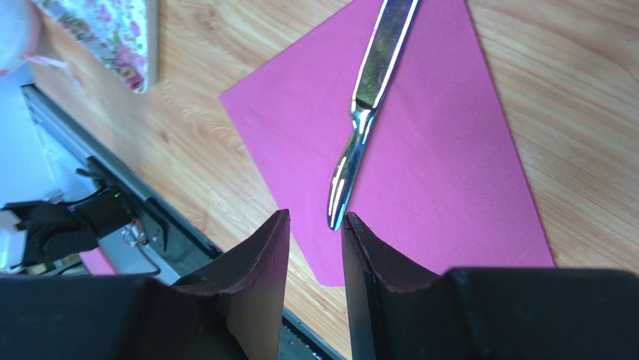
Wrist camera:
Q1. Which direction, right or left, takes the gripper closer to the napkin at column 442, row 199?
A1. right

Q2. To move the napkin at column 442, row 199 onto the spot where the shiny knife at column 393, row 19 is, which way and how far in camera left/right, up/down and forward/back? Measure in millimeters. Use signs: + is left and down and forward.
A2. [+39, -97, -33]

